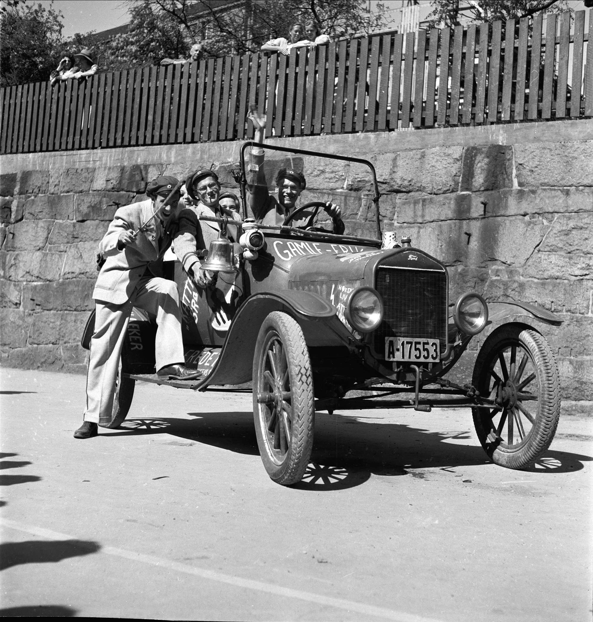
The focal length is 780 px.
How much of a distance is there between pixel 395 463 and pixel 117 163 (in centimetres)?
799

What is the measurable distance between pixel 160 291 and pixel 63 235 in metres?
6.53

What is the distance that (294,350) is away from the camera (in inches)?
172

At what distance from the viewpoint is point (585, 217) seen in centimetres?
809

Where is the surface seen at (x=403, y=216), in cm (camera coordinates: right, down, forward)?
(126, -111, 920)

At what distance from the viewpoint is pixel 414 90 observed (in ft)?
31.0

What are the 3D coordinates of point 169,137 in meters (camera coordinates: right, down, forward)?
(-1.85, -2.53, 11.36)

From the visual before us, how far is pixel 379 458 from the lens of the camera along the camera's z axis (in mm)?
5445

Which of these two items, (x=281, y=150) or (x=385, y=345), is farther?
(x=281, y=150)

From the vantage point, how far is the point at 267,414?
4.84 meters

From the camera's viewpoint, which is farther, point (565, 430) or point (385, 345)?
point (565, 430)

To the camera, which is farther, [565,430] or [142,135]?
[142,135]

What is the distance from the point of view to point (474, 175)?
344 inches

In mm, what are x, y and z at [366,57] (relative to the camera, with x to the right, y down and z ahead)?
(883, -3182, 9812)

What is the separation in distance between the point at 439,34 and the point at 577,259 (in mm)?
3274

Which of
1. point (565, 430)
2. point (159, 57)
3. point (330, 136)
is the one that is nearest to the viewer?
point (565, 430)

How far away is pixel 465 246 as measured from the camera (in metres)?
8.73

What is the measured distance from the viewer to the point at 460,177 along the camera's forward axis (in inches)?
347

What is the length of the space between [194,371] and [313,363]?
955 mm

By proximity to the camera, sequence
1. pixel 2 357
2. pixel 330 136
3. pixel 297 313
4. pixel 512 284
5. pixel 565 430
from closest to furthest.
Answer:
pixel 297 313 → pixel 565 430 → pixel 512 284 → pixel 330 136 → pixel 2 357

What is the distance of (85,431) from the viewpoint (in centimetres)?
589

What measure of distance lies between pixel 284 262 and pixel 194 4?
1507 cm

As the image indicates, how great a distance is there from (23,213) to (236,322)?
866 centimetres
